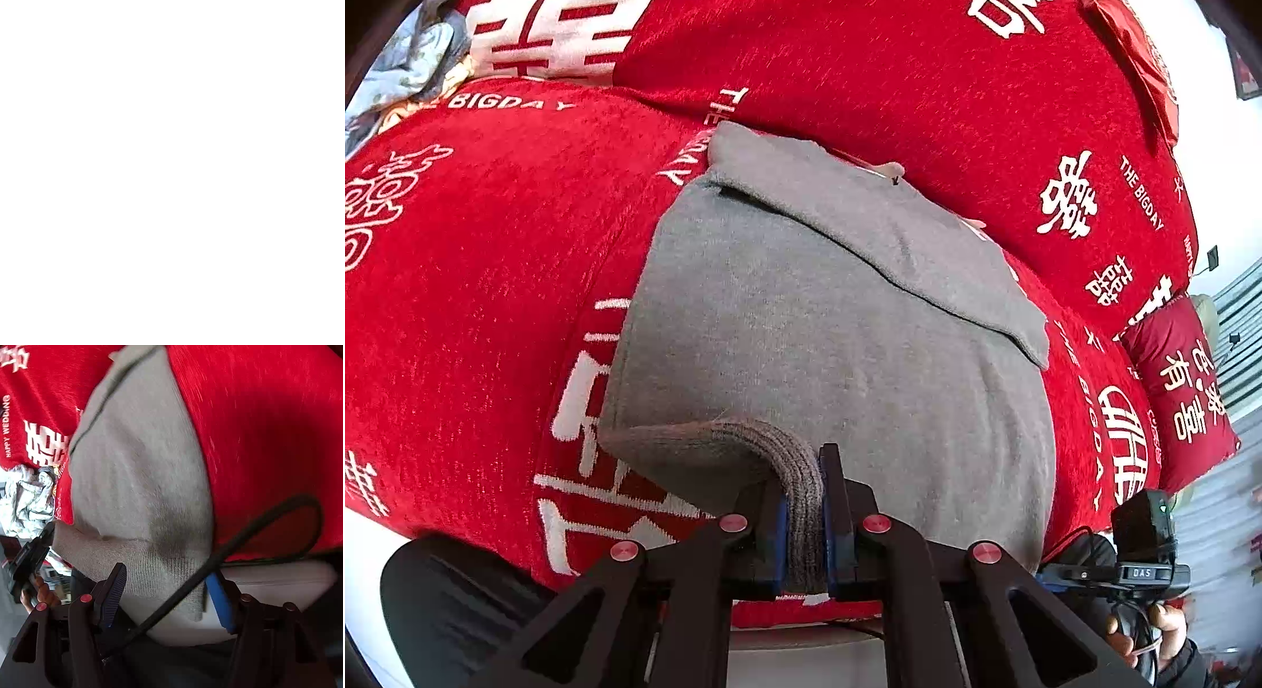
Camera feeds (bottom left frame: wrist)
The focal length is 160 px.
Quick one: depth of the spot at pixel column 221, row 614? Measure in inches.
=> 3.0 inches
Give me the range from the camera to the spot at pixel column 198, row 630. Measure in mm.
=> 177 millimeters
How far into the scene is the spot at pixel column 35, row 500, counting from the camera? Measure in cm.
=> 73.8 centimeters
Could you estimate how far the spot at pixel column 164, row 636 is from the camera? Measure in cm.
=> 21.6 centimeters
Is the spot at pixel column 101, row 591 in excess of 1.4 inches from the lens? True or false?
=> true
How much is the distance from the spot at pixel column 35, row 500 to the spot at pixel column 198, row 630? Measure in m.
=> 1.065 meters
